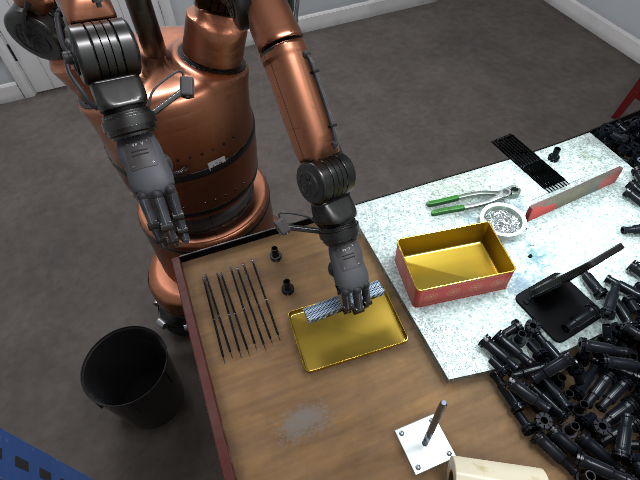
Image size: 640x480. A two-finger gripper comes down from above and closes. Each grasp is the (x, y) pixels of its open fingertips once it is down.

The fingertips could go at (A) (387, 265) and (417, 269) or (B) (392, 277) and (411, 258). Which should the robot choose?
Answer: A

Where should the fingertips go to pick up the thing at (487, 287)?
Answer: [[471, 276], [482, 298]]

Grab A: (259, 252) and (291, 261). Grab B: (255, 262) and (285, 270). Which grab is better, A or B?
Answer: A

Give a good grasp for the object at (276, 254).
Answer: [[265, 257], [287, 253]]

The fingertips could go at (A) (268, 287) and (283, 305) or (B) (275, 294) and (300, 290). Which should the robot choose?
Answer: B

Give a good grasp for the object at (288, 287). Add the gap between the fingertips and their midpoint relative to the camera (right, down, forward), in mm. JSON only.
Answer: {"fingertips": [[276, 291], [299, 287]], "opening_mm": 44, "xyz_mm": [-61, 93, 900]}

